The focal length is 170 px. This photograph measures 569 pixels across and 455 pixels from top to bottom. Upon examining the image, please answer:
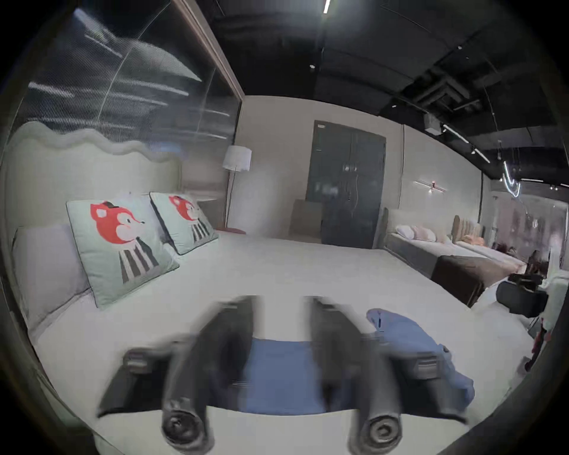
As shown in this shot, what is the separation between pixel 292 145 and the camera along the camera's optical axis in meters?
2.702

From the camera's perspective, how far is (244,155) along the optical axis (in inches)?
79.92

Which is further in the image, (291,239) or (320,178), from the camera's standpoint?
(320,178)

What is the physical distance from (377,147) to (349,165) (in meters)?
0.734

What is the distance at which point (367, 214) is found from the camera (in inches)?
114.80

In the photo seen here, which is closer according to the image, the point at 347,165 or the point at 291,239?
the point at 291,239

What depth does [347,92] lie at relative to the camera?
6.940 ft

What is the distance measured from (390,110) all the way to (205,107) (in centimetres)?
342.3

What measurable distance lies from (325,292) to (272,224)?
91.61 inches

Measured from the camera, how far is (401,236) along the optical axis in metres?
2.434

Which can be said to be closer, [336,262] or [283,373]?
[283,373]

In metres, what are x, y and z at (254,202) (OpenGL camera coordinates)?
(-0.524, 0.423, -2.833)

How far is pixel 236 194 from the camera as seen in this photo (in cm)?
279.8

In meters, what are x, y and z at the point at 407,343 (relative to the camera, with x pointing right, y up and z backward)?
(0.353, -0.334, -0.321)

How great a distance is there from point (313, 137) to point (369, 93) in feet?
4.201

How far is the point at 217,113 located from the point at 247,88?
130.2 cm

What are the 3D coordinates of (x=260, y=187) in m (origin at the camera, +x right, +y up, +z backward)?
(-0.416, 0.684, -2.801)

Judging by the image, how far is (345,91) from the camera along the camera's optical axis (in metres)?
2.072

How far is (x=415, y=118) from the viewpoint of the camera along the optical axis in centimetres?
249.8

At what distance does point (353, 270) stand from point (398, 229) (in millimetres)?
2362

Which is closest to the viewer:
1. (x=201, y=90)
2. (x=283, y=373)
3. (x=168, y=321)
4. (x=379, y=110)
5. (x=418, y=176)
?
(x=283, y=373)

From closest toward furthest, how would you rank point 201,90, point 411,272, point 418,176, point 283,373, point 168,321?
point 283,373 → point 168,321 → point 411,272 → point 201,90 → point 418,176

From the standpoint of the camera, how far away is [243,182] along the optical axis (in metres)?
2.778
